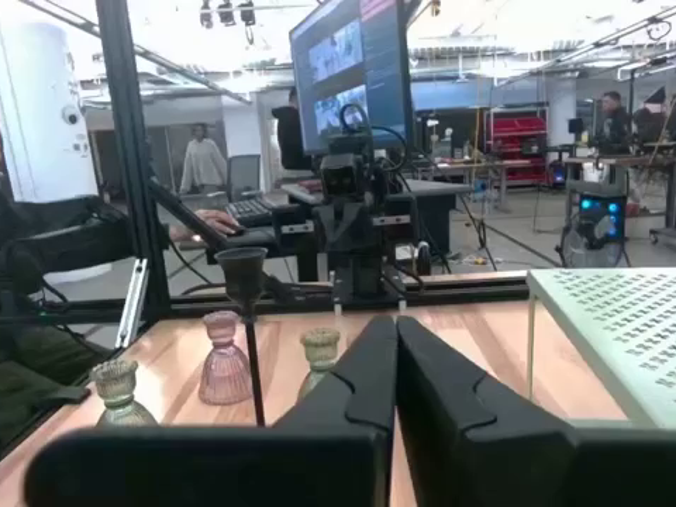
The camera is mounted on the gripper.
point [230, 27] depth: 4.39 m
depth at point [623, 196]: 3.47 m
camera depth of point [316, 413]: 0.06 m
camera-to-point [449, 373] distance: 0.07 m
sensor-to-point [68, 362] distance: 0.66 m
camera depth of point [455, 89]: 4.62 m
point [455, 89]–point [634, 237] distance: 2.20 m
